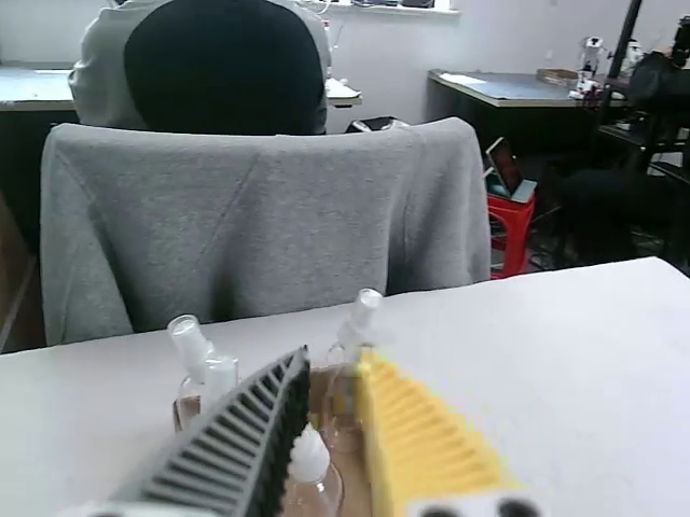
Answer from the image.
Prompt: Estimate the camera's range to pixel (456, 26). In cm, please.
Response: 251.2

Prompt: What's the front-to-back distance from pixel (397, 161) to pixel (415, 81), relative to the camera? In cm, please.
Response: 202.1

Prompt: How far away does pixel (60, 378) sit from the point where this was shot? In cm, please.
Response: 49.9

Prompt: How far is pixel (210, 198) from me, looking through this camera? In cm, please.
Response: 53.5

Prompt: please estimate depth for pixel (436, 189)
In cm, please.
Response: 64.8

